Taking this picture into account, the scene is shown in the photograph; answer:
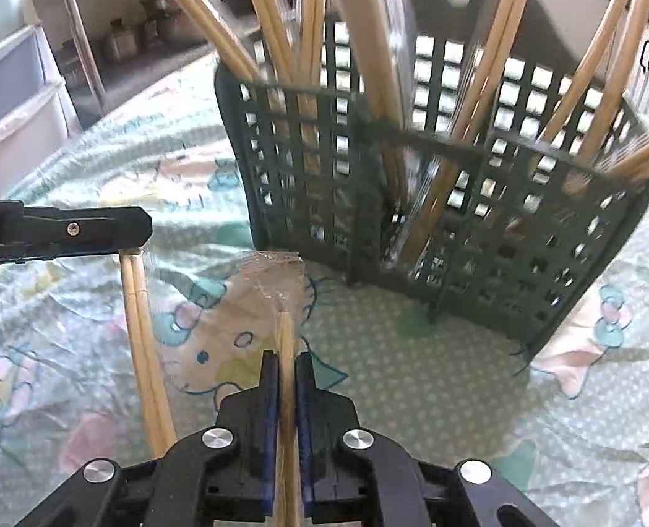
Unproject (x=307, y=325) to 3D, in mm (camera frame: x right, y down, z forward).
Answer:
(-9, 31, 190)

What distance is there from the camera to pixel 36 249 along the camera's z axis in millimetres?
101

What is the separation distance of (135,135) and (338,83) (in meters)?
0.233

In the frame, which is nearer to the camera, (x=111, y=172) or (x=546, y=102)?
(x=546, y=102)

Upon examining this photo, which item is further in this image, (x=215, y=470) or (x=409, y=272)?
(x=409, y=272)

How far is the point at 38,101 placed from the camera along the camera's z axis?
60.0 centimetres

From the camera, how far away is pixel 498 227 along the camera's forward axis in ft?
0.455

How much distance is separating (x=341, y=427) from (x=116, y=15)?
4.633 feet

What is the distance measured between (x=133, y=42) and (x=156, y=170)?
3.209 ft

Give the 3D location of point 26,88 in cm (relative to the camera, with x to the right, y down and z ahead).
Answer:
(-63.8, -39.3, 57.3)

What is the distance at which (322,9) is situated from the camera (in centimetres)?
16.7

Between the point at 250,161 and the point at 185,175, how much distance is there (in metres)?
0.124

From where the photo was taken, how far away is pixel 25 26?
19.54 inches

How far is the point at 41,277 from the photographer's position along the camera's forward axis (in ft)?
0.700

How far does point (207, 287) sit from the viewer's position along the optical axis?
205 mm

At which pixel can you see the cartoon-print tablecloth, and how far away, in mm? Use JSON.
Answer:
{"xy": [443, 389], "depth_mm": 165}

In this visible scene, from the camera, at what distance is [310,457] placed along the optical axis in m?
0.075

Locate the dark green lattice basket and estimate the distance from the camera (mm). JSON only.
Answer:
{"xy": [474, 210], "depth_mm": 138}

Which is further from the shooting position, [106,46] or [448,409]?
[106,46]
